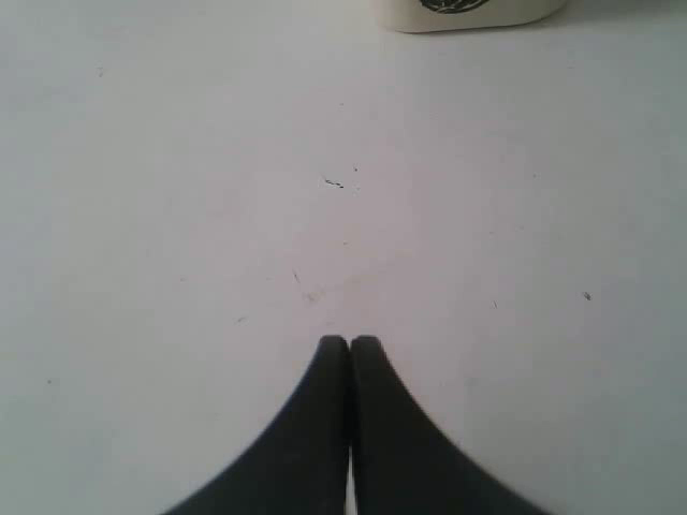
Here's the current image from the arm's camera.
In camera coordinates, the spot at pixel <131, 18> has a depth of 49.7 cm.
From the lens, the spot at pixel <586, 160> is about 29.5 cm away.
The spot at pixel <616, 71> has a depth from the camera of 34.3 cm.
